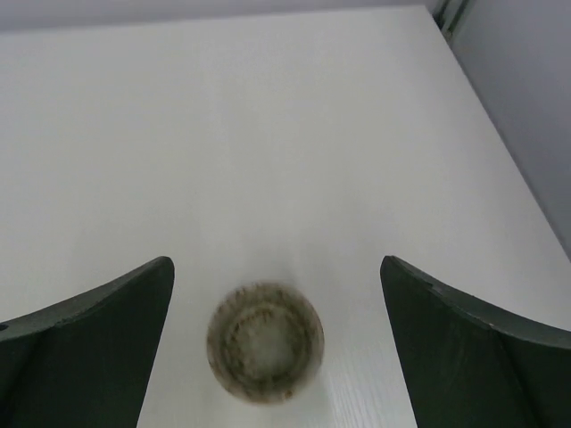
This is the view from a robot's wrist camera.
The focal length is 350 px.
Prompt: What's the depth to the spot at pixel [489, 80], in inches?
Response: It's 16.0 inches away.

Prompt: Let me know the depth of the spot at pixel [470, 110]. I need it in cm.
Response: It's roughly 35.9 centimetres from the lens.

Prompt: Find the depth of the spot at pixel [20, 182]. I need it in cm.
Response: About 28.8 centimetres.

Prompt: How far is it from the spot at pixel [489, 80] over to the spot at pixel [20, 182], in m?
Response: My estimate is 0.494 metres.

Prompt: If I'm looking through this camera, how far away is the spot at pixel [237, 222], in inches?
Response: Around 11.2 inches.

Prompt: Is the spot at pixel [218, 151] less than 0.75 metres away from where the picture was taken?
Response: yes

